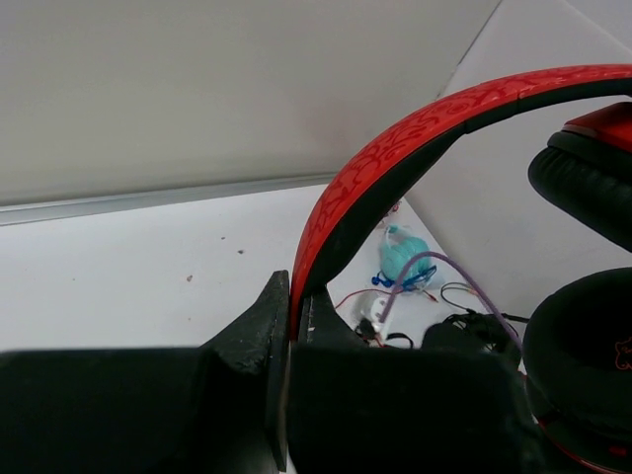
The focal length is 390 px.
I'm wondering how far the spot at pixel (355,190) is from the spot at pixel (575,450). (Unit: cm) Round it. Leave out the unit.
15

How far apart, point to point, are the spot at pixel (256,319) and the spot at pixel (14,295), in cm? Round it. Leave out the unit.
65

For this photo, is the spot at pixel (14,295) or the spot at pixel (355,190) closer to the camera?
spot at pixel (355,190)

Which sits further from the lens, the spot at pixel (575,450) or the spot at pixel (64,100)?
spot at pixel (64,100)

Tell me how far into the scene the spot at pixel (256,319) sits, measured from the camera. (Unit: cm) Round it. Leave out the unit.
10

